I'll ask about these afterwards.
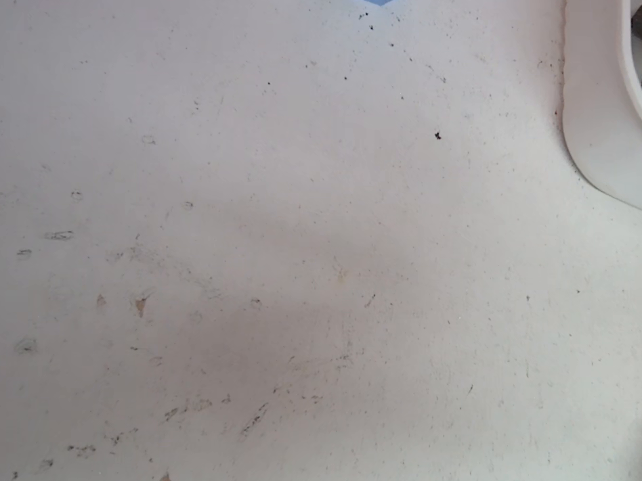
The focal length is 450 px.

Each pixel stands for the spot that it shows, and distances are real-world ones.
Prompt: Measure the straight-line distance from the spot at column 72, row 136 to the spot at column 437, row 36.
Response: 18.5 centimetres

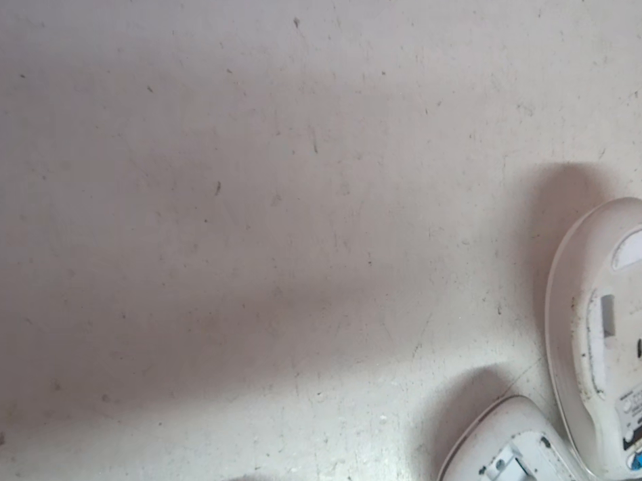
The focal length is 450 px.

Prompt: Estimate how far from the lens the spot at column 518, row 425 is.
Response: 15.0 centimetres

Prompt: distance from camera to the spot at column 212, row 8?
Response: 16.5 centimetres

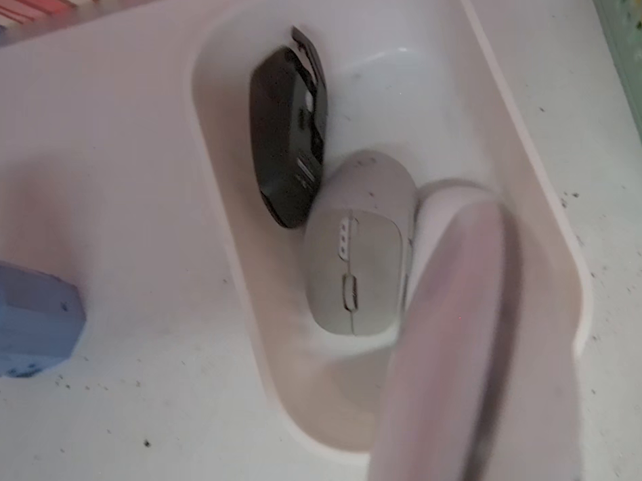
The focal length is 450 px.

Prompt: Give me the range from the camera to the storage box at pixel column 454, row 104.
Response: 30.1 centimetres

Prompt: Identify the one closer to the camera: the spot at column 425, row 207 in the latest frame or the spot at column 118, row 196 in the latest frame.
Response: The spot at column 425, row 207 in the latest frame

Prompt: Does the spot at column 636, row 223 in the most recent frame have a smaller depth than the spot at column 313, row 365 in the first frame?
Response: No

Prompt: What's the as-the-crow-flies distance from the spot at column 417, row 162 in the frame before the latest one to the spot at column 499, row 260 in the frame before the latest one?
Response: 5.0 centimetres

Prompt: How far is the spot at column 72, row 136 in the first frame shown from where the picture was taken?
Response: 21.1 centimetres

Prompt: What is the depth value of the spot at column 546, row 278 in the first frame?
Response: 22.9 centimetres

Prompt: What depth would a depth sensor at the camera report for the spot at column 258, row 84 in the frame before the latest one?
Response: 16.6 centimetres

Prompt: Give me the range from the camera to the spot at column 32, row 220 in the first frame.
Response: 19.8 centimetres

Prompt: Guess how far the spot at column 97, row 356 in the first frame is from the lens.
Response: 18.5 centimetres

